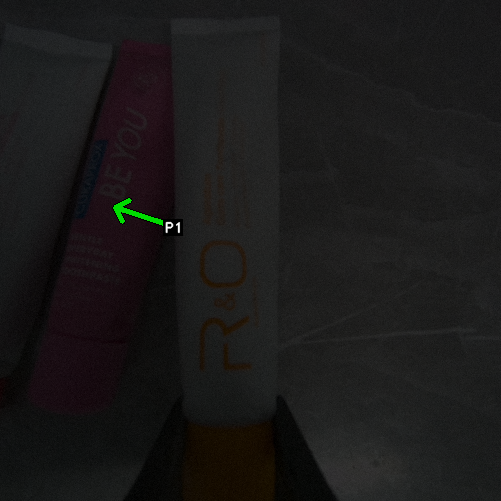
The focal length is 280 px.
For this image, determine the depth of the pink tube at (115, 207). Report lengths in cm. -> 10.6 centimeters
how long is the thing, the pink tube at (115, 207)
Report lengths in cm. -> 14.5 centimeters
